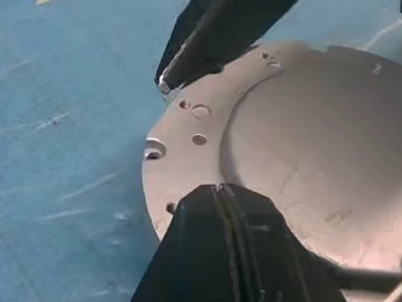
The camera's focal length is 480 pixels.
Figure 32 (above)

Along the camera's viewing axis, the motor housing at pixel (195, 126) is 0.124 metres out.
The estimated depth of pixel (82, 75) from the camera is 0.190 metres.
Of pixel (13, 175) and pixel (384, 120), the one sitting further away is pixel (13, 175).
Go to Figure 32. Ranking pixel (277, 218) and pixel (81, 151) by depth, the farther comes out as pixel (81, 151).
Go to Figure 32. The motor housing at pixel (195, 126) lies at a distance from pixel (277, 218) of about 0.048 metres.
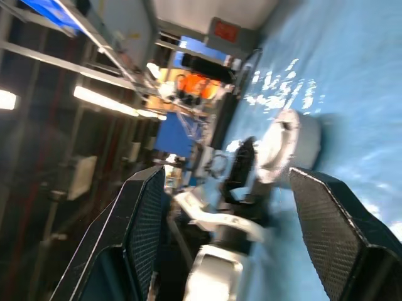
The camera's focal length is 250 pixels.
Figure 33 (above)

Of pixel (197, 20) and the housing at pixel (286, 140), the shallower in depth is the housing at pixel (286, 140).
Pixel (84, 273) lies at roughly 0.055 metres from the camera.
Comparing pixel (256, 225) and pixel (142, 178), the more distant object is pixel (256, 225).
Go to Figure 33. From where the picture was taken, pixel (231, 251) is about 0.262 metres away.
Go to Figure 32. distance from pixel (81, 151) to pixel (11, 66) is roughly 0.056 metres
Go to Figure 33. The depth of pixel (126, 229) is 0.063 metres.
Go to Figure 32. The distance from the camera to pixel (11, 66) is 0.190 metres.
